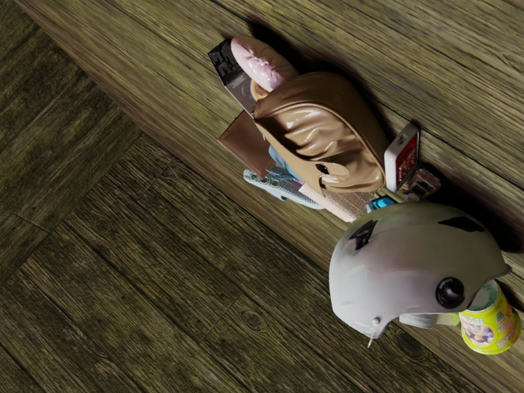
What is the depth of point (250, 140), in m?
1.269
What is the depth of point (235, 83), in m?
0.984
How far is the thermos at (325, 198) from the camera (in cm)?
123.3
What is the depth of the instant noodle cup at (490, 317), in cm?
114.6
